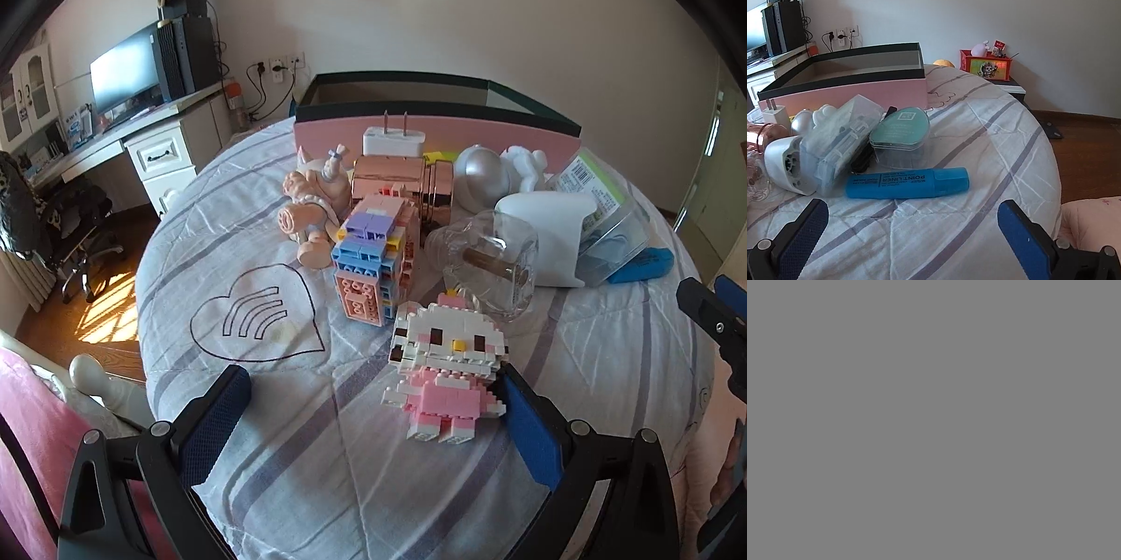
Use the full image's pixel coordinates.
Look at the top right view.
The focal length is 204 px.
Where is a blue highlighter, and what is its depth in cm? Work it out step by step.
Pixel: (907, 183)
Opposite edges: (845, 188), (969, 180)
Apparent size = √((969 − 845)² + (188 − 180)²) = 124 px
True size ≈ 10.3 cm
Distance = focal length × true size / apparent size = 204 × 10.3 / 124 = 16.9 cm
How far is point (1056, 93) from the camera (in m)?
1.45
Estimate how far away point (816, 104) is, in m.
0.27
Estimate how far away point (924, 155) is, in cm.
20.1
